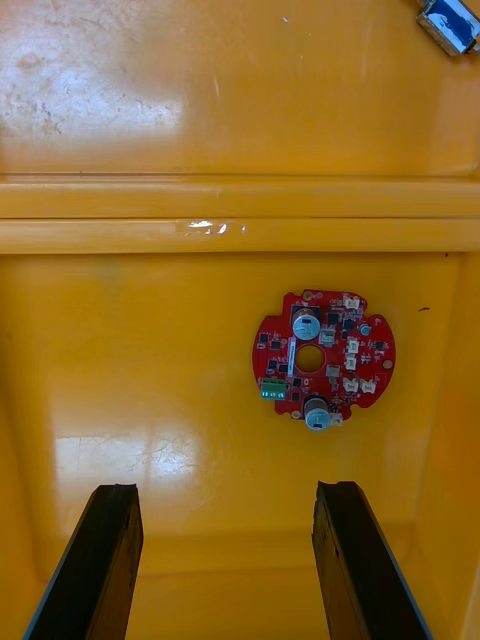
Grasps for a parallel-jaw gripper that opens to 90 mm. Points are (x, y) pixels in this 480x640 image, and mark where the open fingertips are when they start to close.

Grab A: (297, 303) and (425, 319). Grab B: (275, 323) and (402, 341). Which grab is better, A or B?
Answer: B

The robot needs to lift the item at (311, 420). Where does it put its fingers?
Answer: [[262, 333], [398, 319]]

